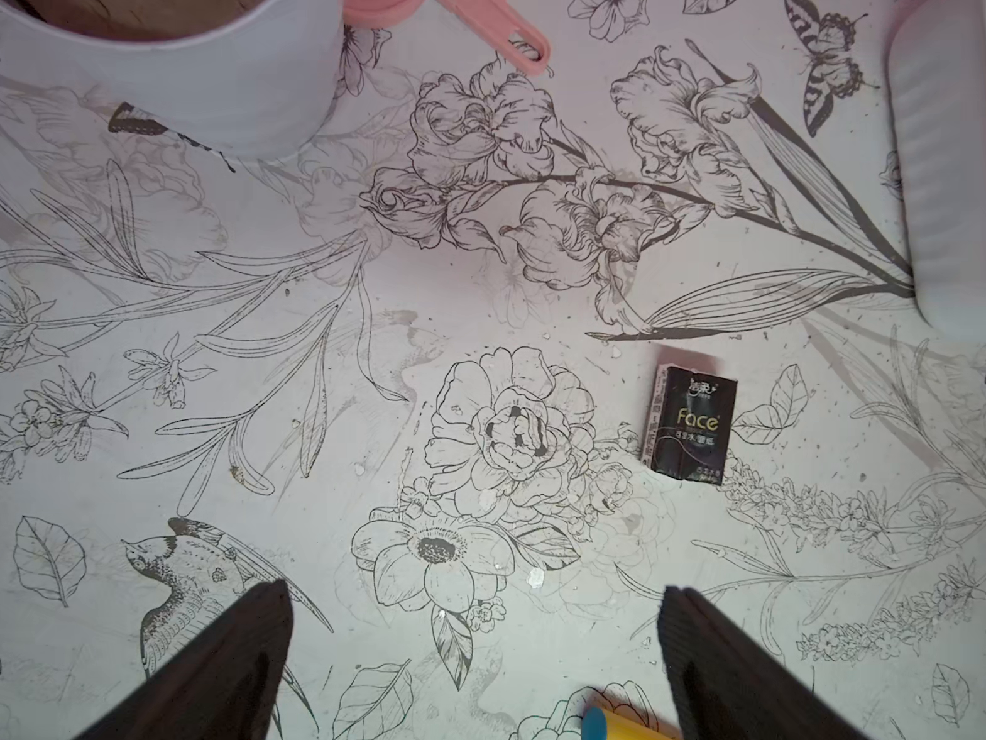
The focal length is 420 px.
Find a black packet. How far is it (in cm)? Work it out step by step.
Location: (684, 451)
Endpoints: (649, 417), (729, 431)
Apparent span = sqrt((729 - 649)^2 + (431 - 417)^2) = 81 px
Real span ≈ 4.8 cm
Distance = focal length * real span / apparent span = 420 * 4.8 / 81 = 24.9 cm
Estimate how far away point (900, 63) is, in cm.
29.7
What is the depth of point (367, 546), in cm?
25.0
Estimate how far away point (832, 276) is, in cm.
29.5
